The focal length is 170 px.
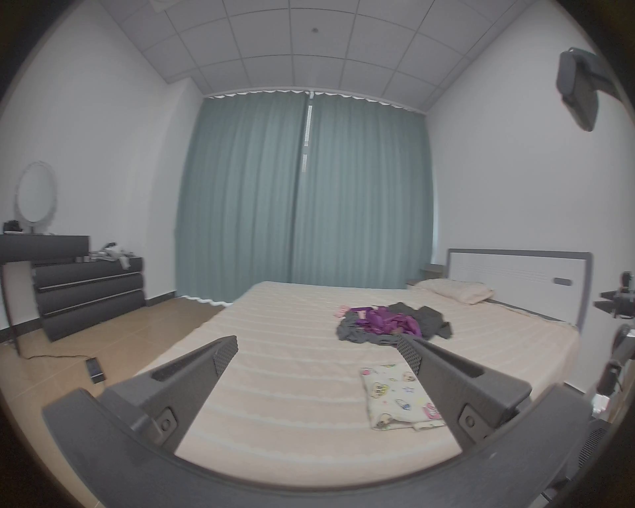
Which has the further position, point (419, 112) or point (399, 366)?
point (419, 112)

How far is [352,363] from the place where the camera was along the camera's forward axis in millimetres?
474

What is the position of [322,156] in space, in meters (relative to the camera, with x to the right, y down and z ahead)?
(0.061, -1.148, 1.841)

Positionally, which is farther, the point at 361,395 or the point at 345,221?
the point at 345,221

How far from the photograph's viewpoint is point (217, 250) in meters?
1.859

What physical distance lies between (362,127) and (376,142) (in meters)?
0.272

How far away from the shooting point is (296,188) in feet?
6.066

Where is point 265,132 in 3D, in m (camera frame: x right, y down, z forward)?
(-0.636, -1.503, 1.793)

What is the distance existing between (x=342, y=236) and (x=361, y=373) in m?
1.571

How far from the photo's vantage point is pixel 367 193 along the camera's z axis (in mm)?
1885

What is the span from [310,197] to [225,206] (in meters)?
0.997

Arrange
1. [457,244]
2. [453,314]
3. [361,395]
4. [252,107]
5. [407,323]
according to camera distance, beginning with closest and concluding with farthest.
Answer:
1. [361,395]
2. [407,323]
3. [453,314]
4. [457,244]
5. [252,107]

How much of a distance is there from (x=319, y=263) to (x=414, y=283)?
118.3 centimetres

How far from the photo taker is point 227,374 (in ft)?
1.192

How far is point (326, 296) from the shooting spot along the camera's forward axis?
1.245m

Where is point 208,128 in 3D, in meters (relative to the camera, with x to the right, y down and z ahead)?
(-1.467, -1.693, 1.745)

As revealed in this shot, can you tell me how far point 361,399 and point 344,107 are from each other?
276.5 centimetres

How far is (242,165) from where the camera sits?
71.03 inches

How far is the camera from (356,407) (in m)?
0.301

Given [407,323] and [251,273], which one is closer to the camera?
[407,323]

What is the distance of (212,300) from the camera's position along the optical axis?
190.8cm

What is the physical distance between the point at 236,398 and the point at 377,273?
188.2 centimetres

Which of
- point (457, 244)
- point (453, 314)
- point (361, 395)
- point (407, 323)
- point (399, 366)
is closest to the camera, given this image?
point (361, 395)
